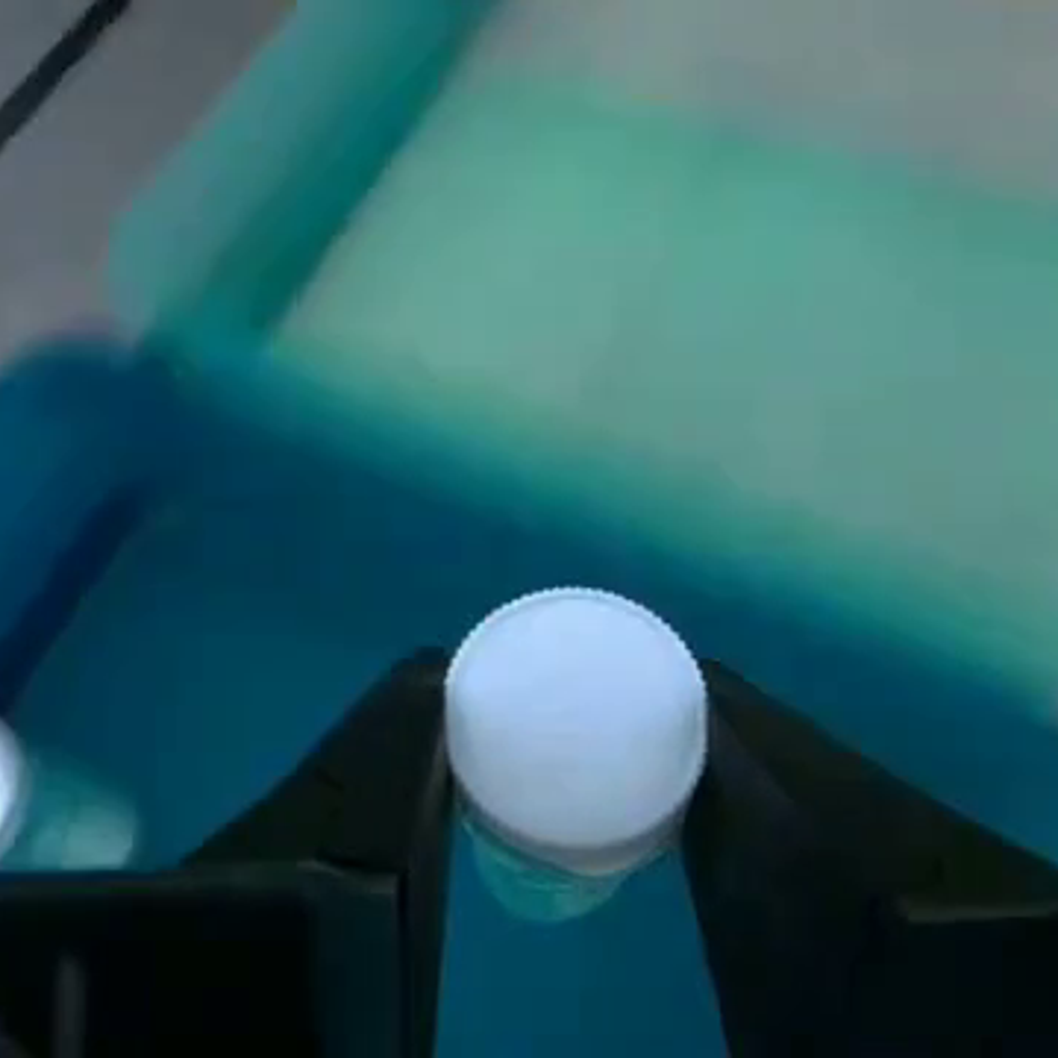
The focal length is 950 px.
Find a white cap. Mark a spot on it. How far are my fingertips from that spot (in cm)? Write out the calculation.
Where the fingertips would meet: at (582, 705), depth ≈ 11.0 cm
White cap: at (574, 677), depth ≈ 9.8 cm
Forward = object depth - fingertip depth = 9.8 - 11.0 = -1.2 cm
Right of the fingertips ≈ -0.2 cm
Down from the fingertips ≈ -0.5 cm
Distance = √(forward² + right² + down²) = √((-1.2)² + (-0.2)² + (-0.5)²) = 1.3 cm
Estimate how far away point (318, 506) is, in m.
0.242
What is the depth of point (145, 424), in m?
0.239
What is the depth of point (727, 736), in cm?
8.3
